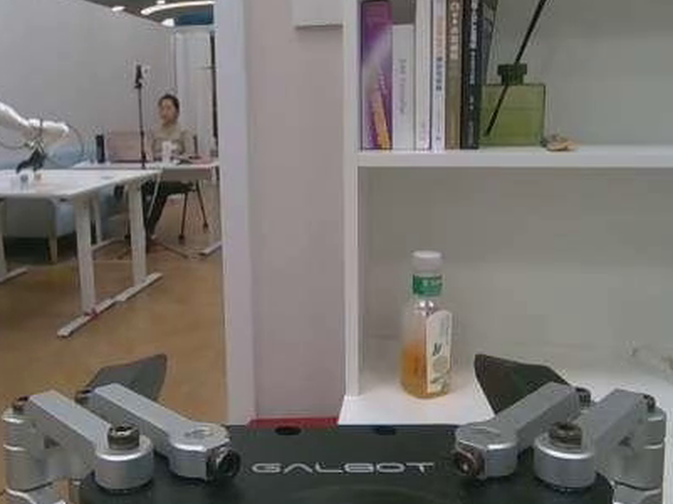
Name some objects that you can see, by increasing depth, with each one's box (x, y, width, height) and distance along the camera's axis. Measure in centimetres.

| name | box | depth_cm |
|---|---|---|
| book | [391, 25, 24, 126] | 89.5 |
| book | [361, 0, 32, 150] | 89.9 |
| plastic juice bottle | [401, 250, 50, 148] | 90.2 |
| green glass diffuser bottle | [480, 64, 65, 82] | 93.9 |

